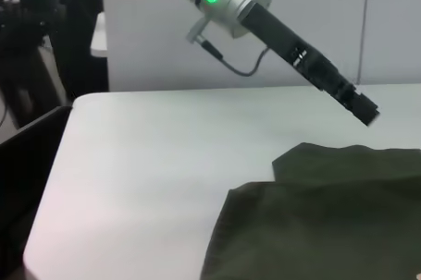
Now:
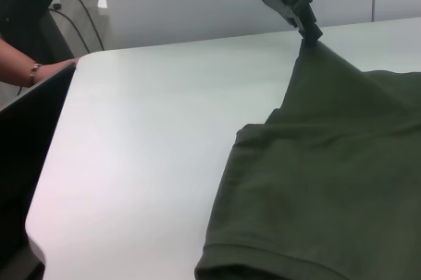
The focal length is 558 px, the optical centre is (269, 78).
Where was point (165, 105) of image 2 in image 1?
[160, 150]
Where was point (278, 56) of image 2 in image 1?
[269, 111]
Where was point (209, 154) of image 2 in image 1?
[202, 201]
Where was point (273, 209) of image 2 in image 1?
[264, 258]
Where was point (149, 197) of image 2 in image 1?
[144, 238]
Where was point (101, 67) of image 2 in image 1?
[98, 109]
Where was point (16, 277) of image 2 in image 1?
out of view
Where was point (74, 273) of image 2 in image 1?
out of view
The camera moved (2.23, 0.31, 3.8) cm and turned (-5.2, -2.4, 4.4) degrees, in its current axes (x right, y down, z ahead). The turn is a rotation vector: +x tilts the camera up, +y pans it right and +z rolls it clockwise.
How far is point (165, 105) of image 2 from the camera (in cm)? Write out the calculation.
In image 1: (160, 150)
Lens distortion: small
Without the rotation = (160, 150) rotated by (5.2, 2.4, -4.4) degrees = (189, 106)
Shift in x = 189 - 165 = 24 px
Pixels from centre = 189 - 269 = -80 px
Depth = (focal length * move right - pixels from centre * move ahead) / shift = (558 * 2.23 - (-80) * 3.8) / 24 = (1244.34 - (-304)) / 24 = 1548.34 / 24 = 64.5 cm
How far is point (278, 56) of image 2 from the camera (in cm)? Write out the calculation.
In image 1: (269, 111)
Lens distortion: small
Without the rotation = (269, 111) rotated by (5.2, 2.4, -4.4) degrees = (293, 59)
Shift in x = 293 - 278 = 15 px
Pixels from centre = 293 - 269 = 24 px
Depth = (focal length * move right - pixels from centre * move ahead) / shift = (558 * 2.23 - 24 * 3.8) / 15 = (1244.34 - 91.2) / 15 = 1153.14 / 15 = 76.9 cm
